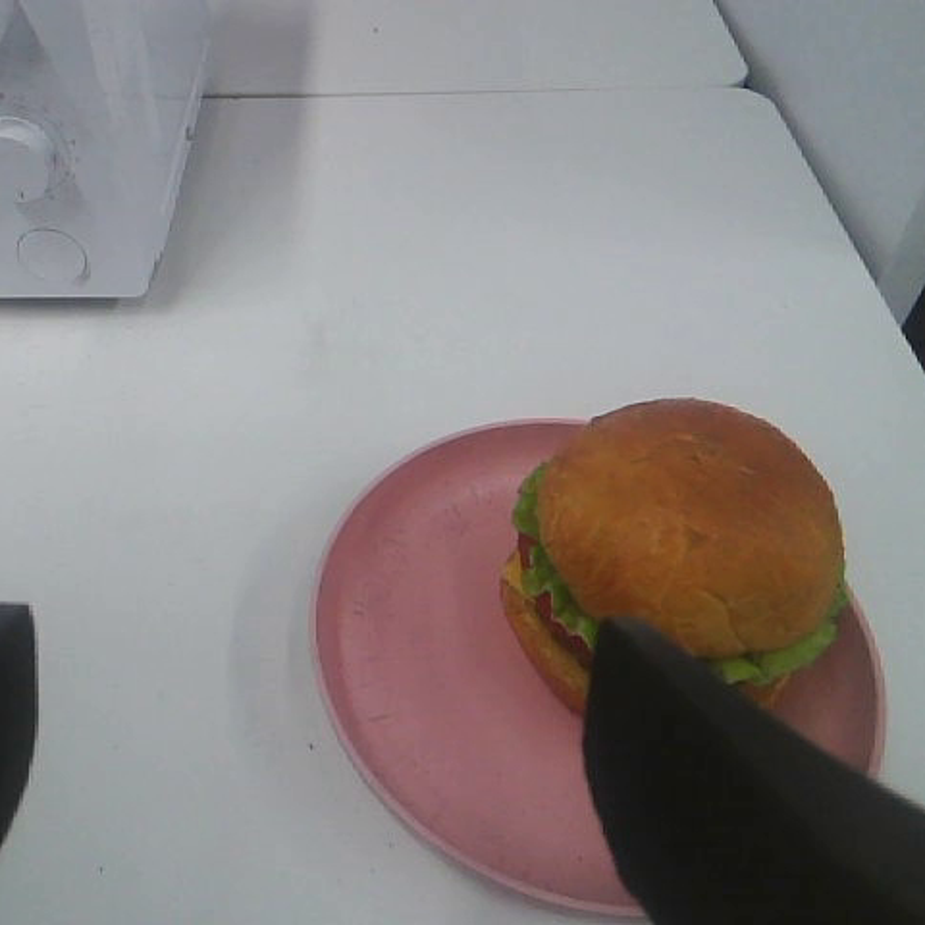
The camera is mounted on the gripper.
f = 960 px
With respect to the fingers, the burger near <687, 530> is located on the right.
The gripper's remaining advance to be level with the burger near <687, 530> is 17.4 cm.
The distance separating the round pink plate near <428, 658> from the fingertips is 28.0 cm.
